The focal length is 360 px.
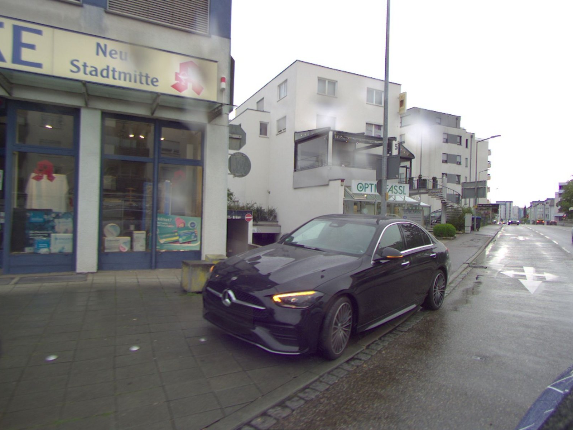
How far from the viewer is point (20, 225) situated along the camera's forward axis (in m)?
6.49

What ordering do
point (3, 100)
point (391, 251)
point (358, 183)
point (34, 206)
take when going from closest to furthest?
point (391, 251), point (3, 100), point (34, 206), point (358, 183)

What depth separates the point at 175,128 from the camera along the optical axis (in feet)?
25.8

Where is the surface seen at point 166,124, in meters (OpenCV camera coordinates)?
(-2.54, -1.84, 7.39)

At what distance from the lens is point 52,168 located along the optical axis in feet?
21.3

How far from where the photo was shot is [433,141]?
52.1 meters

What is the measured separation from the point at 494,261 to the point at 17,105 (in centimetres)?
1355

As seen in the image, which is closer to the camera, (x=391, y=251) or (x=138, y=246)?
(x=391, y=251)

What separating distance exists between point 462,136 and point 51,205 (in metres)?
57.7

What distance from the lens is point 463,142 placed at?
177 ft

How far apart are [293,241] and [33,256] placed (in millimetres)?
4850

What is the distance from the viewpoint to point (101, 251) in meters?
7.11

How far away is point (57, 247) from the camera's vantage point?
6602mm

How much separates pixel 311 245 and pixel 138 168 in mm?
11365

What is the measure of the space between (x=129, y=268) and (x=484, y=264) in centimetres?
1034

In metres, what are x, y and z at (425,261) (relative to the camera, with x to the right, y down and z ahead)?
(2.03, 0.64, 5.29)

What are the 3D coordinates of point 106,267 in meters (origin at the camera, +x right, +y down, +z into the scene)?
(-3.57, 0.99, 6.93)

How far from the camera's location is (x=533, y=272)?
32.2ft

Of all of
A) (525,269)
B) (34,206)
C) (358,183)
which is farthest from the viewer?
(358,183)

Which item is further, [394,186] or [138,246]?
[394,186]

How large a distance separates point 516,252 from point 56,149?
17031 mm

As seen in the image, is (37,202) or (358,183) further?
(358,183)

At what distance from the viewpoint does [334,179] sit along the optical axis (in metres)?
23.0
